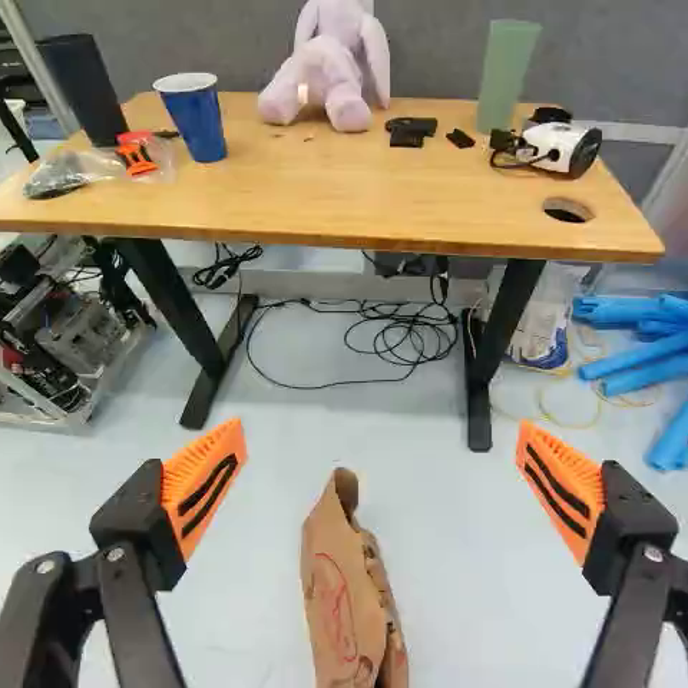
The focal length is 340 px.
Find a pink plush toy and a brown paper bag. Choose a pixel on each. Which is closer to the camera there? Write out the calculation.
Pink plush toy: at (320, 75), depth ~ 67.3 cm
Brown paper bag: at (356, 629), depth ~ 57.5 cm
Depths: 57.5 < 67.3
Answer: brown paper bag
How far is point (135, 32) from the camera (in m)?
0.791
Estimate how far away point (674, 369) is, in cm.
113.0
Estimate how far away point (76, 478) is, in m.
0.976
